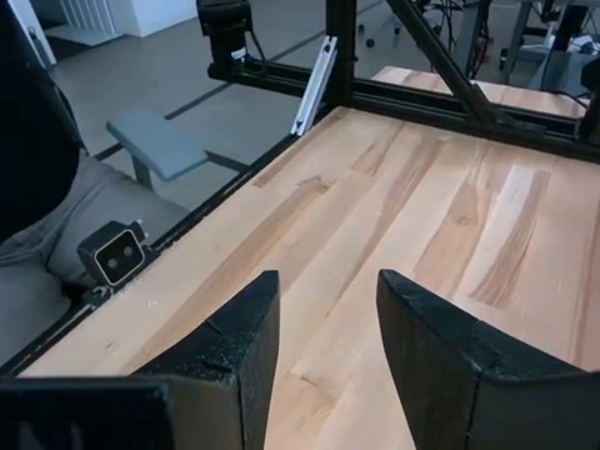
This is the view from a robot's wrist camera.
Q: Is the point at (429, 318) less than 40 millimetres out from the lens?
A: no
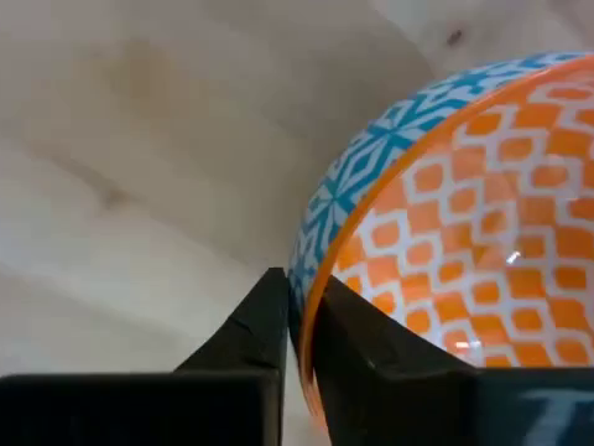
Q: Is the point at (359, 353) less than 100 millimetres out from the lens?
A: yes
